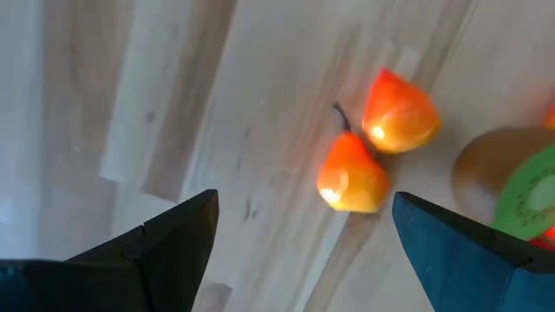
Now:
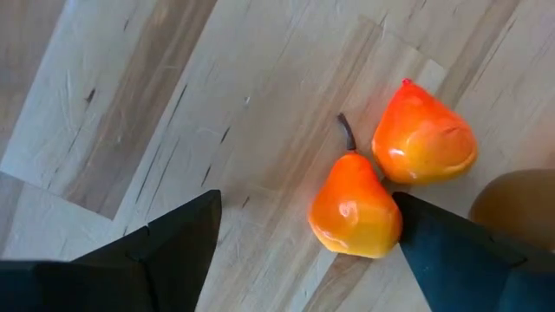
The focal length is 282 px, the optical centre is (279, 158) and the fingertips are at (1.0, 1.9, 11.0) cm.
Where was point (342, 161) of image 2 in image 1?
[338, 140]
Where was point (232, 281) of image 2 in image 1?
[267, 246]
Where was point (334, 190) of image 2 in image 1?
[334, 164]
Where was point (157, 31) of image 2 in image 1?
[189, 64]
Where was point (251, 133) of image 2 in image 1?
[268, 127]
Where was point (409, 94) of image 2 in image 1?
[384, 81]
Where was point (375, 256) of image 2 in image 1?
[371, 211]
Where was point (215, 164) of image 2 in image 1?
[243, 154]
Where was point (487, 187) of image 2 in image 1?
[468, 145]
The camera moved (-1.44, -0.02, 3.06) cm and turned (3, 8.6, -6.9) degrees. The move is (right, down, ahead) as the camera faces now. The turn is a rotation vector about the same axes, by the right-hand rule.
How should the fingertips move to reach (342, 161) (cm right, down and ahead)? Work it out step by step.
Same point in image 1: (338, 140)
Lens distortion: small
Corrected for the turn = (338, 140) rotated by (-3, -8.6, 6.9) degrees = (296, 160)
Parallax in x = 296 − 342 = -46 px
Pixels from centre = 296 − 279 = 17 px
Depth = (focal length × move right − pixels from centre × move ahead) / parallax = (282 × (-1.44) − 17 × 3.06) / (-46) = (-406.08 − 52.02) / (-46) = -458.1 / (-46) = 10.0 cm
Right of the camera = (x − centre x) × depth / focal length = (342 − 279) × 10.0 / 282 = 2.2 cm
Down from the camera = (y − centre y) × depth / focal length = (161 − 158) × 10.0 / 282 = 0.1 cm
From the fingertips = (right, down, depth) − fingertips = (2.2, 0.1, 10.0) − (1.0, 1.9, 11.0) = (1.2, -1.8, -1.0) cm
Between the fingers? no
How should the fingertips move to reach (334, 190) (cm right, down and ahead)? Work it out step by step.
Same point in image 1: (334, 164)
Lens distortion: small
Corrected for the turn = (334, 164) rotated by (-3, -8.6, 6.9) degrees = (289, 183)
Parallax in x = 289 − 334 = -45 px
Pixels from centre = 289 − 279 = 10 px
Depth = (focal length × move right − pixels from centre × move ahead) / parallax = (282 × (-1.44) − 10 × 3.06) / (-45) = (-406.08 − 30.6) / (-45) = -436.68 / (-45) = 9.7 cm
Right of the camera = (x − centre x) × depth / focal length = (334 − 279) × 9.7 / 282 = 1.9 cm
Down from the camera = (y − centre y) × depth / focal length = (190 − 158) × 9.7 / 282 = 1.1 cm
From the fingertips = (right, down, depth) − fingertips = (1.9, 1.1, 9.7) − (1.0, 1.9, 11.0) = (0.9, -0.8, -1.3) cm
Between the fingers? maybe
